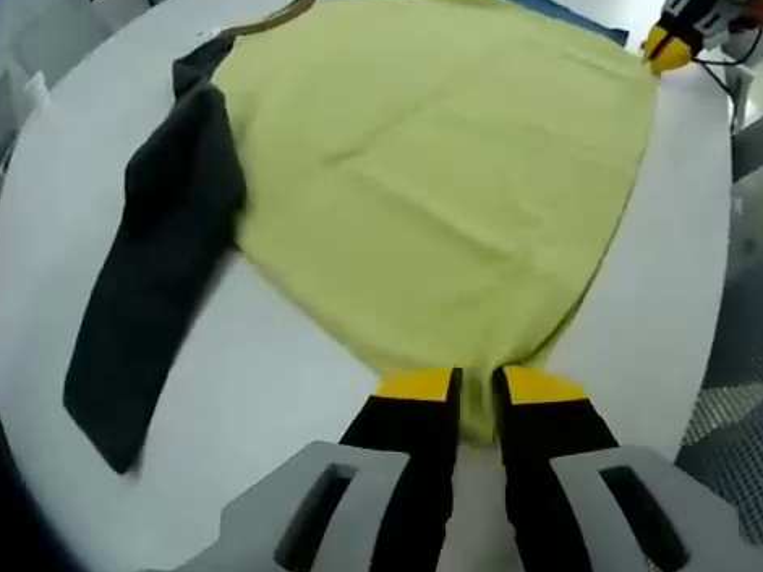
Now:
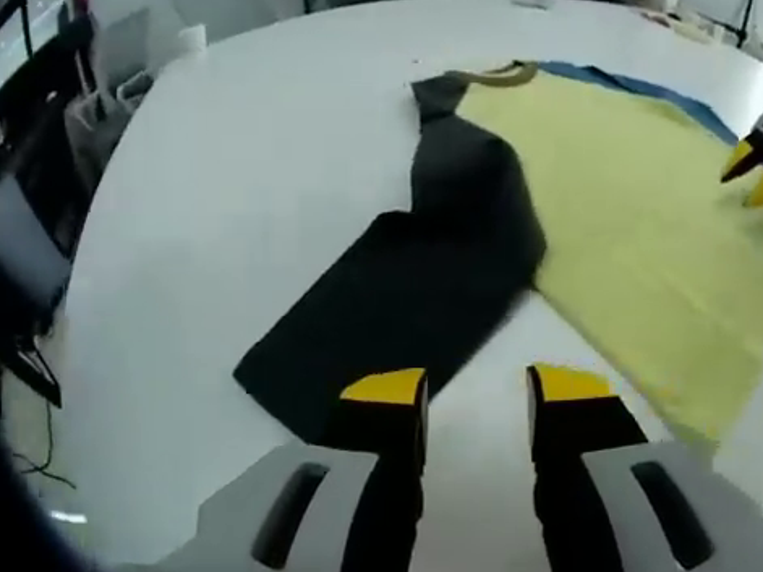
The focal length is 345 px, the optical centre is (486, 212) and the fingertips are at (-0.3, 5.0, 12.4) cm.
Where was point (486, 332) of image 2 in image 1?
[191, 313]
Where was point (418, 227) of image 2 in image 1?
[151, 211]
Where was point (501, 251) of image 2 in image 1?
[192, 215]
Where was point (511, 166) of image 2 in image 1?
[213, 116]
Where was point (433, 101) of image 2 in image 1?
[192, 72]
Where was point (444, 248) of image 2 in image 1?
[164, 228]
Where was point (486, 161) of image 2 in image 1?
[189, 119]
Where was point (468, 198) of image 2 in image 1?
[175, 167]
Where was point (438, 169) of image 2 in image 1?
[149, 145]
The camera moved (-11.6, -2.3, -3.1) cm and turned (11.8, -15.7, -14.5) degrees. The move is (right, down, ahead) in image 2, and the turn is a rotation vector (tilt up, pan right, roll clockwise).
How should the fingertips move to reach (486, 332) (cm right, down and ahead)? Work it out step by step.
Same point in image 1: (191, 313)
Lens distortion: too large to triangulate
Depth by eye ≈ 17.3 cm
Right of the camera ≈ 0.0 cm
Down from the camera ≈ 6.3 cm
From the fingertips = (right, down, depth) − fingertips = (0.0, 6.3, 17.3) − (-0.3, 5.0, 12.4) = (0.3, 1.3, 4.9) cm
Would closing now pinch that exact spot? no
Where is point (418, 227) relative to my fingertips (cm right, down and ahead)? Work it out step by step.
Same point in image 1: (151, 211)
Lens distortion: too large to triangulate
Depth by eye ≈ 20.9 cm
Right of the camera = (x − centre x) × depth / focal length = (418 − 486) × 20.9 / 345 = -4.1 cm
Down from the camera = (y − centre y) × depth / focal length = (227 − 212) × 20.9 / 345 = 0.9 cm
From the fingertips = (right, down, depth) − fingertips = (-4.1, 0.9, 20.9) − (-0.3, 5.0, 12.4) = (-3.8, -4.1, 8.5) cm
Would closing now pinch that exact spot? no
